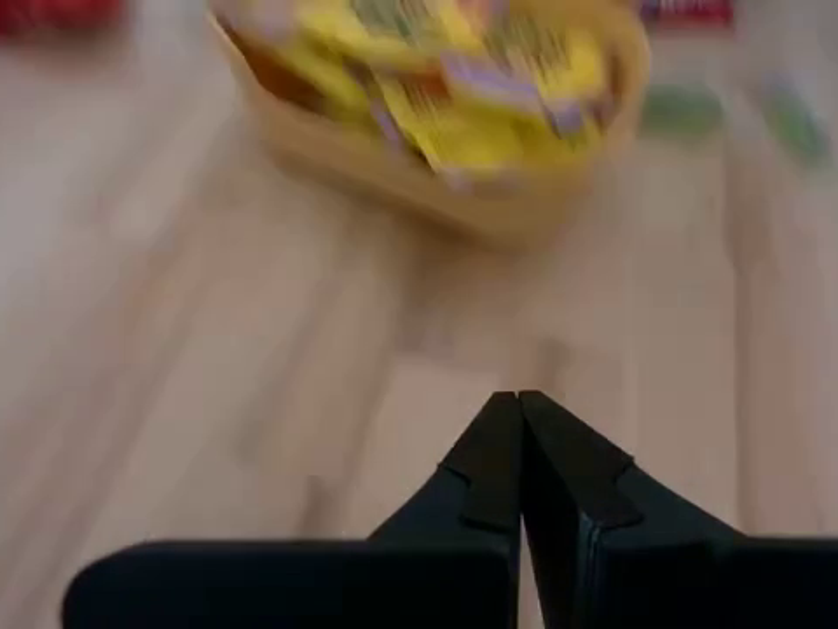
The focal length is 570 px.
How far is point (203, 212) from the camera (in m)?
0.22
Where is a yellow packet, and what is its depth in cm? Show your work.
Position in the image: (393, 34)
Edges: (308, 34), (480, 34)
Size in pixels = 480 - 308 = 172 px
Physical size ≈ 6.4 cm
Depth = focal length · physical size / size in pixels = 570 · 6.4 / 172 = 21.2 cm
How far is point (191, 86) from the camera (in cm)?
24.8
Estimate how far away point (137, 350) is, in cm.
19.0
